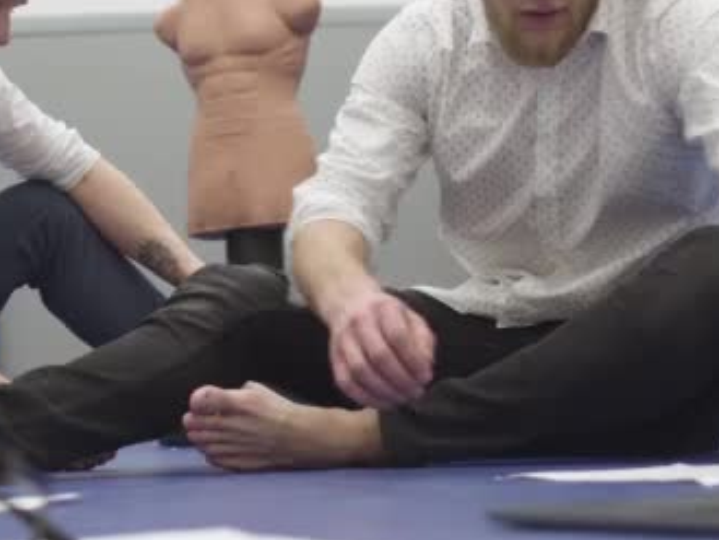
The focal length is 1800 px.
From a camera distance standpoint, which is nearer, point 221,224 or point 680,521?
point 680,521

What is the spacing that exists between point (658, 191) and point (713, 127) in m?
0.16

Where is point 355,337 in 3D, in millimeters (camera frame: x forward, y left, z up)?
(1250, 3, -47)

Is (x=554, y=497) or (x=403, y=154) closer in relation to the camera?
(x=554, y=497)

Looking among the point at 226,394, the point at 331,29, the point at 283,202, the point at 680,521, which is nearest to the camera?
the point at 680,521

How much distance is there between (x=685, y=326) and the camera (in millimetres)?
1424

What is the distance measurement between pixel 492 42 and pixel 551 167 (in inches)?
4.8

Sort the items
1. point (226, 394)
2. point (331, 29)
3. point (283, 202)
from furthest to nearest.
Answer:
point (331, 29) > point (283, 202) > point (226, 394)

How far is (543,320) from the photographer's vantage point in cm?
162

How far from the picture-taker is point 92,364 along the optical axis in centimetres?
144

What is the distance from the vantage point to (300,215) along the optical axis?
1568 millimetres

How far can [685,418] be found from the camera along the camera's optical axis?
1576 millimetres

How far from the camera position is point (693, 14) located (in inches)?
60.0

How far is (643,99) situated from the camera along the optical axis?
155 cm

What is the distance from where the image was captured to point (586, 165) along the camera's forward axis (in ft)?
5.21

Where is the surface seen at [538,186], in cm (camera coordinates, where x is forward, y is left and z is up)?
(159, -16, 7)

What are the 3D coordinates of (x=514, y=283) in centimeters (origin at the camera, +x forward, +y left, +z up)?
(163, -14, -1)

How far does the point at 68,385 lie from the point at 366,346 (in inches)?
12.2

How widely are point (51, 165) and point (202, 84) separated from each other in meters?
0.98

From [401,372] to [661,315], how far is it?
29 cm

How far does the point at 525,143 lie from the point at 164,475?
1.41 ft

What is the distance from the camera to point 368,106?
1628 mm
